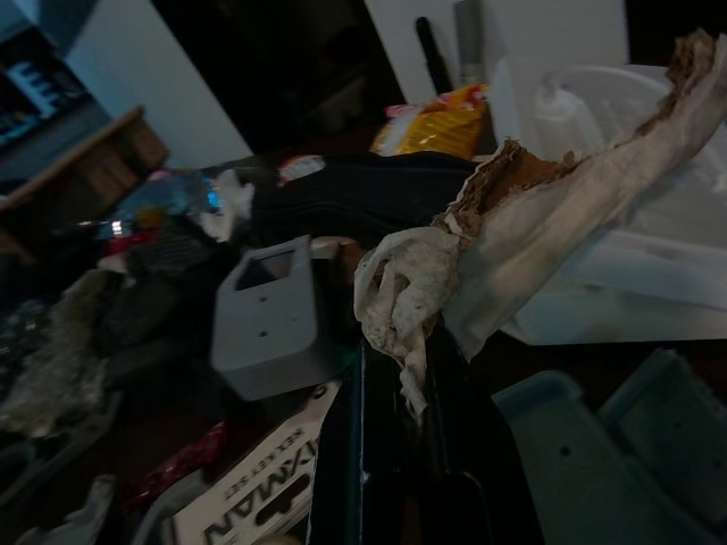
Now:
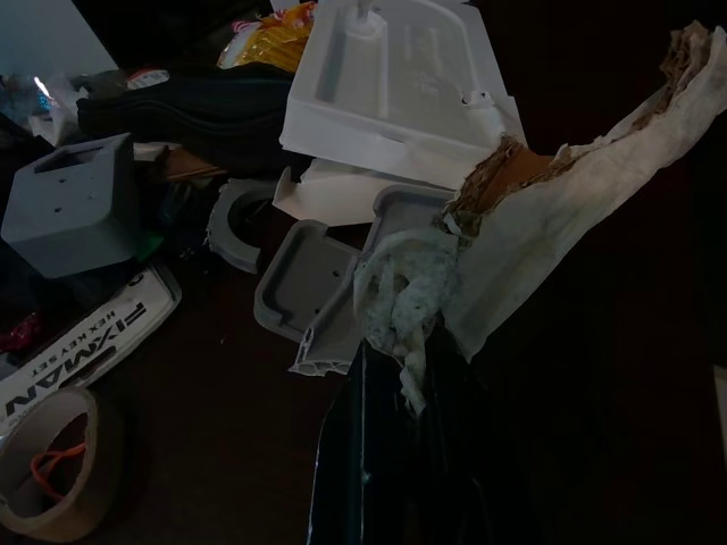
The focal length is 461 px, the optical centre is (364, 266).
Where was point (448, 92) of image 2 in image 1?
[695, 183]
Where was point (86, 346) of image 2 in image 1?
[278, 470]
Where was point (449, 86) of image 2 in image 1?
[692, 175]
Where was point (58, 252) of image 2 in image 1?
[262, 377]
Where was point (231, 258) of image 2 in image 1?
hidden
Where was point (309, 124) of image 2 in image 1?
hidden
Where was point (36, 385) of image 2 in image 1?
[232, 512]
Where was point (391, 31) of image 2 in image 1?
[591, 111]
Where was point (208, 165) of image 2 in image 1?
hidden
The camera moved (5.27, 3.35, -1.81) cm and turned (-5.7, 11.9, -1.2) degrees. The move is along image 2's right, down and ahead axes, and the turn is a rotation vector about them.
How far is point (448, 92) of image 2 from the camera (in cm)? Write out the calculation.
In image 1: (695, 183)
Lens distortion: small
With the camera's turn undone = (695, 183) rotated by (5.7, -11.9, 1.2) degrees = (574, 152)
Disparity in x = 574 - 448 = 126 px
Pixels from centre = 574 - 364 = 210 px
Depth = (focal length * move right - pixels from centre * move ahead) / disparity = (461 * 5.27 - 210 * (-1.81)) / 126 = (2429.47 - (-380.1)) / 126 = 2809.57 / 126 = 22.3 cm
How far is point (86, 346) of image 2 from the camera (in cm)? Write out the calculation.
In image 1: (278, 470)
Lens distortion: small
With the camera's turn undone = (278, 470) rotated by (5.7, -11.9, 1.2) degrees = (175, 425)
Disparity in x = 175 - 86 = 89 px
Pixels from centre = 175 - 364 = -189 px
Depth = (focal length * move right - pixels from centre * move ahead) / disparity = (461 * 5.27 - (-189) * (-1.81)) / 89 = (2429.47 - 342.09) / 89 = 2087.38 / 89 = 23.5 cm
